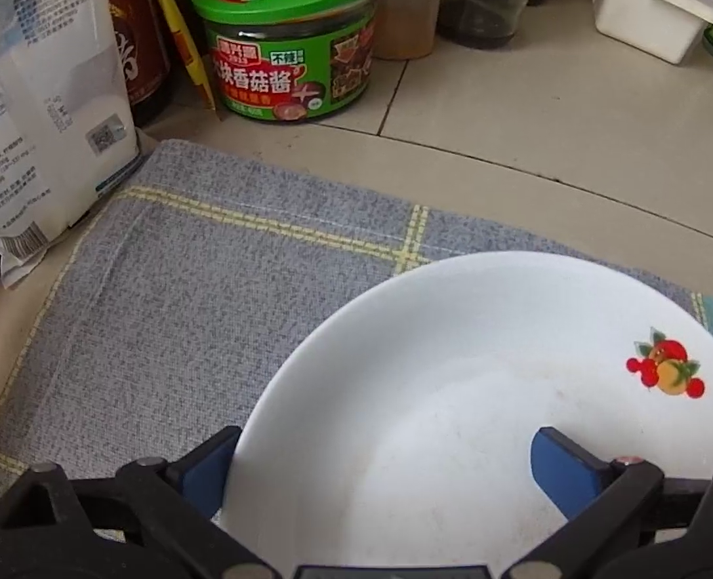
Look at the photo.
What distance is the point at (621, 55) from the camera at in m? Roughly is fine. 0.33
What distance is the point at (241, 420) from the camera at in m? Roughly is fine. 0.18
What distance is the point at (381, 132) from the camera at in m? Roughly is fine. 0.27
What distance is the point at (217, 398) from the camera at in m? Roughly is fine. 0.19
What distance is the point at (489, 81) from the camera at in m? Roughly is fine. 0.30
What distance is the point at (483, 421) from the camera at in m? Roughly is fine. 0.15
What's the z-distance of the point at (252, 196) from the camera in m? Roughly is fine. 0.23
